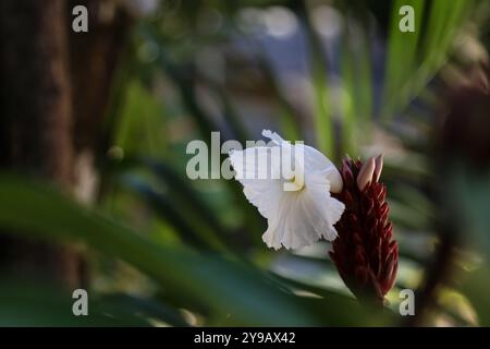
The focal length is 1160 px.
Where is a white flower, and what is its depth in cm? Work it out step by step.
Pixel: (290, 191)
Edges: (255, 146), (329, 240)
Span in pixels = sqrt((329 - 255)^2 + (240 - 146)^2) = 120 px
Actual span: about 7.0 cm
Distance from the camera = focal length * actual span / span in pixels = 1160 * 7.0 / 120 = 67.7 cm
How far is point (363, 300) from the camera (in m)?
0.657
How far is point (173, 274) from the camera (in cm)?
56.8
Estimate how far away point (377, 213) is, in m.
0.677
